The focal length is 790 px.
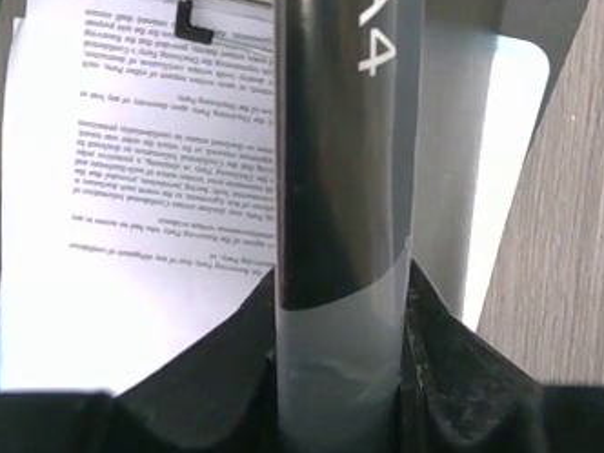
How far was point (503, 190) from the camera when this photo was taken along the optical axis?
33.9 centimetres

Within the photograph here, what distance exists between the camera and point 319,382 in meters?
0.080

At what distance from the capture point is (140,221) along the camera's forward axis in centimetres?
35.6

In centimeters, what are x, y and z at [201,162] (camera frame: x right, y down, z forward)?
(-4.3, -2.8, 34.5)

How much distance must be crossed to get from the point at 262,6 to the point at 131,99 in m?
0.069

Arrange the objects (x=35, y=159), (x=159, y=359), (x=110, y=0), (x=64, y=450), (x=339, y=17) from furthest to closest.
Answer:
(x=159, y=359) > (x=35, y=159) > (x=110, y=0) > (x=339, y=17) > (x=64, y=450)

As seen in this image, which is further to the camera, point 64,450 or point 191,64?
point 191,64

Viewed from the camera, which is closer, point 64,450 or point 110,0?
point 64,450

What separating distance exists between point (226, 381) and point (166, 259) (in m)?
0.281

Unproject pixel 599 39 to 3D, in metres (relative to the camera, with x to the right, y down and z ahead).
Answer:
(0.133, -0.083, 0.336)

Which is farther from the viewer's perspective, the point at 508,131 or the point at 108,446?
the point at 508,131

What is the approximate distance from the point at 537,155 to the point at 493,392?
29.2 cm

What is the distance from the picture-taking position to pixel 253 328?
10.3 centimetres

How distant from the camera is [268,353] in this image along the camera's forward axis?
3.67 inches

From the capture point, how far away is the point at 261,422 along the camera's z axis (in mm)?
77

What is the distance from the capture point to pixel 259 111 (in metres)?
0.336

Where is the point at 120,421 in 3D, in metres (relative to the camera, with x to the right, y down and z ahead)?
(-0.009, 0.010, 0.042)

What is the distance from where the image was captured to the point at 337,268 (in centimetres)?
7.4

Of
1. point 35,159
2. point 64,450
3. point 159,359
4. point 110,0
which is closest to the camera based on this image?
point 64,450

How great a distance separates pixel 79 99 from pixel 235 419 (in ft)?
0.953

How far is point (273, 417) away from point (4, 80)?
328 millimetres

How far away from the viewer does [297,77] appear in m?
0.067
